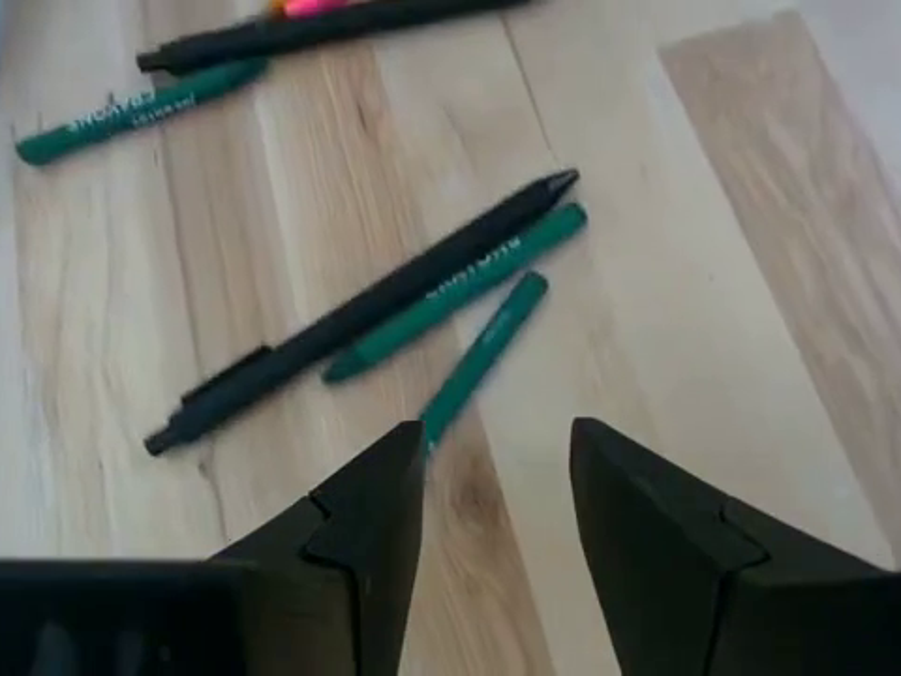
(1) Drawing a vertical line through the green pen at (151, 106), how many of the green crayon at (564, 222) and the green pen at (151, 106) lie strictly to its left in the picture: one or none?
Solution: None
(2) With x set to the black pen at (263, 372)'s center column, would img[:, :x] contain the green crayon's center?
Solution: No
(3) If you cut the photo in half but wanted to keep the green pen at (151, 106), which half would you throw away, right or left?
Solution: Right
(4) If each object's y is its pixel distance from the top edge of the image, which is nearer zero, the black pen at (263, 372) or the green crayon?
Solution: The green crayon
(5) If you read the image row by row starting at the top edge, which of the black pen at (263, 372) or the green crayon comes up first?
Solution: The green crayon
